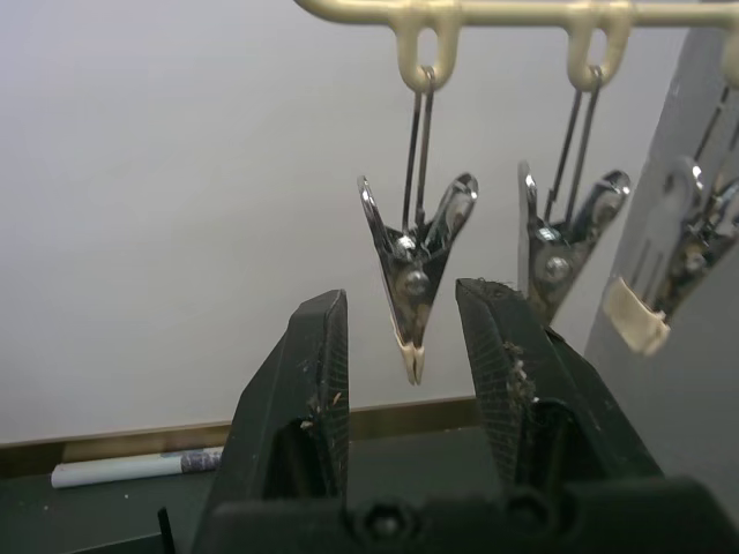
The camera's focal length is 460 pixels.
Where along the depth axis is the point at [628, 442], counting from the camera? 0.061 m
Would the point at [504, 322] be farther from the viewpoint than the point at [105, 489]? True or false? false
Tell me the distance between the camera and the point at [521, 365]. 0.070 m
